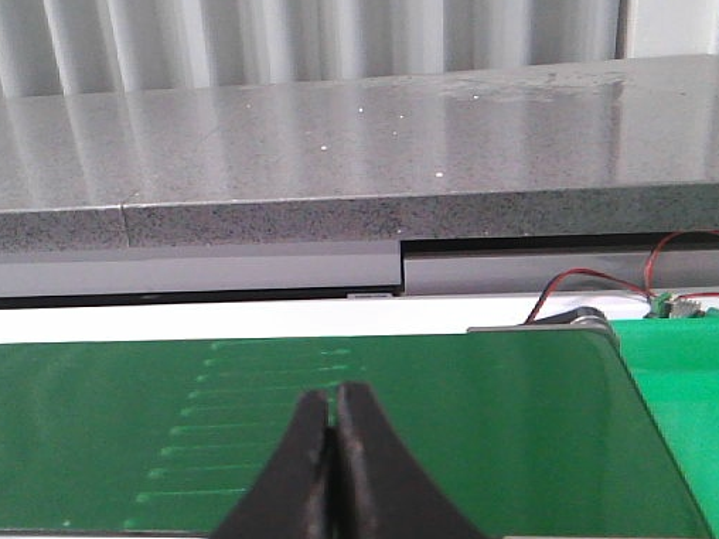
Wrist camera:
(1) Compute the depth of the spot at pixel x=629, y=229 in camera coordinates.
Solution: Roughly 54.5cm from the viewpoint.
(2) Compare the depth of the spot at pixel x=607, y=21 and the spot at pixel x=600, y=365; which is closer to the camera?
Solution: The spot at pixel x=600, y=365.
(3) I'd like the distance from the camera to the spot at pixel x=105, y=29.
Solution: The spot at pixel x=105, y=29 sits about 104.1cm away.
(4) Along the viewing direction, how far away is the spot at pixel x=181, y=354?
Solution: Maybe 39.6cm.
